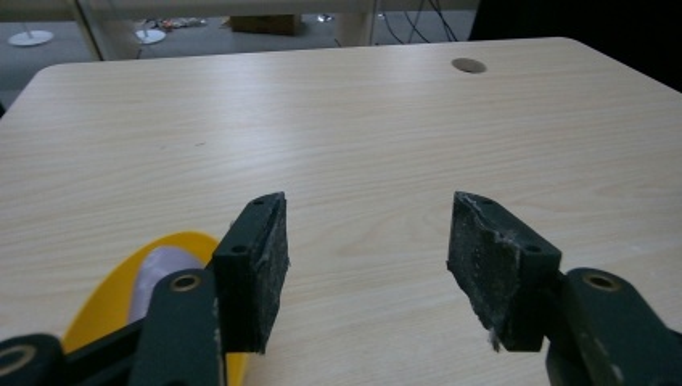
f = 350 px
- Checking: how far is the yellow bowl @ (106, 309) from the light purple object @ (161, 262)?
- ~0.045 m.
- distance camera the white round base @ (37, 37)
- ~2.191 m.
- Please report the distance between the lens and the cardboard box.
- ~2.342 m.
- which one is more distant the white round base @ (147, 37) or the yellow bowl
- The white round base.
